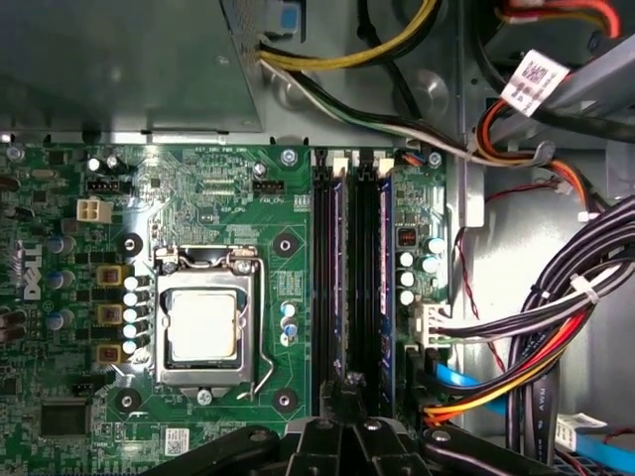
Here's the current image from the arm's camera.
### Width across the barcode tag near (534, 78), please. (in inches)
0.5 in

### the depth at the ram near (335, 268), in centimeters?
18.9 cm

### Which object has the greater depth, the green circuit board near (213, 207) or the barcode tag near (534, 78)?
the green circuit board

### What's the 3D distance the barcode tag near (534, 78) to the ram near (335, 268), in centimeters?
11.0 cm

